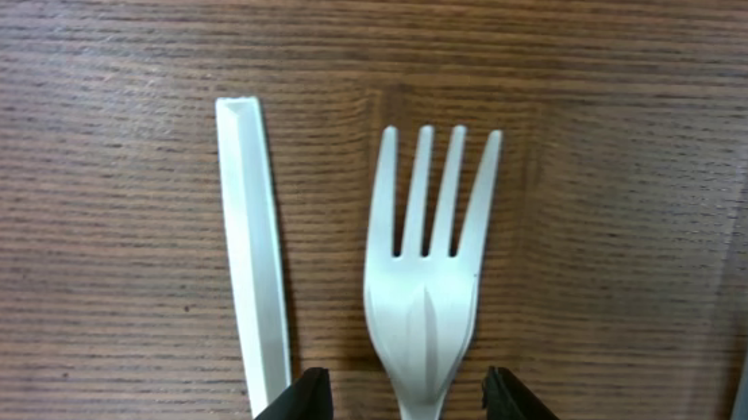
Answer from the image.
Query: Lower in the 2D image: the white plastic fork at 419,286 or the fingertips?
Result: the fingertips
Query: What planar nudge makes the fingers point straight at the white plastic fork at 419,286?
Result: 2 millimetres to the right, then 16 millimetres up
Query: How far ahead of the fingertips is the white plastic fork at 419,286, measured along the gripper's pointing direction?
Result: 16 millimetres
